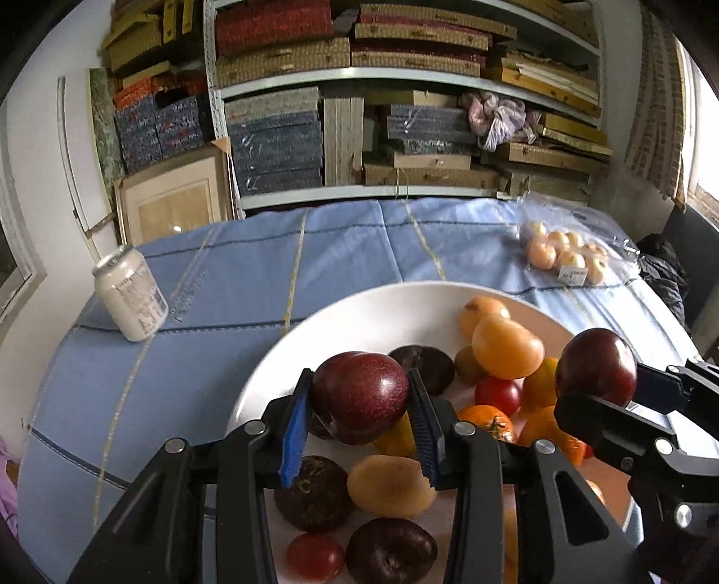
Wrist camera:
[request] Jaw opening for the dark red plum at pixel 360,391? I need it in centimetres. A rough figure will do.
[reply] ~4 cm
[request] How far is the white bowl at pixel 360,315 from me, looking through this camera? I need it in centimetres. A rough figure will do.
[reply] ~20 cm
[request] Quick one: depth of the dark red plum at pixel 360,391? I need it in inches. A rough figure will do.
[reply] ~4 in
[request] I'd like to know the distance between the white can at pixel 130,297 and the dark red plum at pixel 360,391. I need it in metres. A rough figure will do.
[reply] ~0.24 m
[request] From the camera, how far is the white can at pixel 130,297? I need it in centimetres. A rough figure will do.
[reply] ~19 cm
